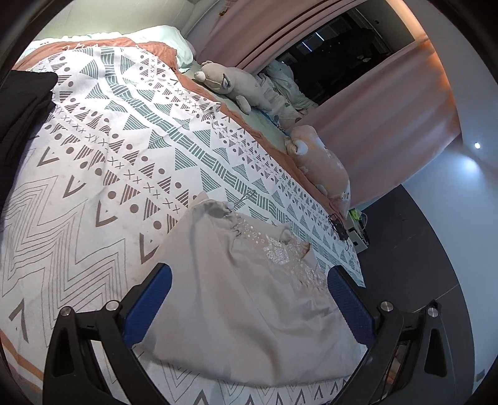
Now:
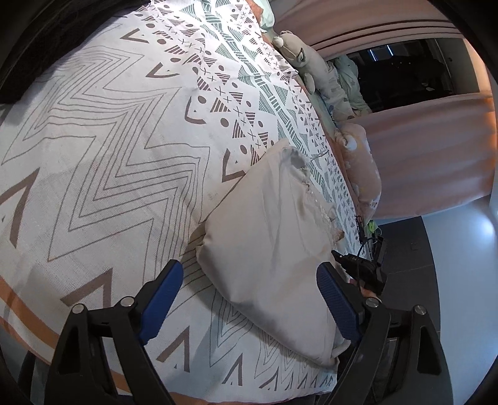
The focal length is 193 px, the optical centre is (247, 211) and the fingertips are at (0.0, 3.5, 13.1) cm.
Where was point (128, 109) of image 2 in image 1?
[57, 237]
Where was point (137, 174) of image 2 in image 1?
[76, 283]
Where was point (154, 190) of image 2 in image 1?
[91, 291]
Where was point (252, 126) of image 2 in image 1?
[168, 193]
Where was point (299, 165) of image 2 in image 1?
[221, 214]
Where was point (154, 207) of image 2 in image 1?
[94, 301]
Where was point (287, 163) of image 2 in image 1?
[203, 219]
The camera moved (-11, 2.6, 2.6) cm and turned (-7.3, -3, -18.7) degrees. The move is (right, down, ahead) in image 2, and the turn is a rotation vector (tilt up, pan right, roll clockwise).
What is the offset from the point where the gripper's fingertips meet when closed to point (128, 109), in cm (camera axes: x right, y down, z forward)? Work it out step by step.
Same point in image 1: (57, 237)
Lens distortion: too large to triangulate
Depth by eye ≈ 11.9 cm
Right of the camera ≈ -9.8 cm
Down from the camera ≈ -8.3 cm
From the fingertips = (right, down, depth) - fingertips = (-9.8, -8.3, 11.9) - (0.0, 3.5, 13.1) = (-9.8, -11.8, -1.2) cm
Is that point where the fingertips would close? no
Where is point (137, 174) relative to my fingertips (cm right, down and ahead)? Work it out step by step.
Same point in image 1: (76, 283)
Lens distortion: too large to triangulate
Depth by eye ≈ 12.2 cm
Right of the camera ≈ -8.0 cm
Down from the camera ≈ -2.7 cm
From the fingertips = (right, down, depth) - fingertips = (-8.0, -2.7, 12.2) - (0.0, 3.5, 13.1) = (-8.0, -6.2, -0.9) cm
Is that point where the fingertips would close? no
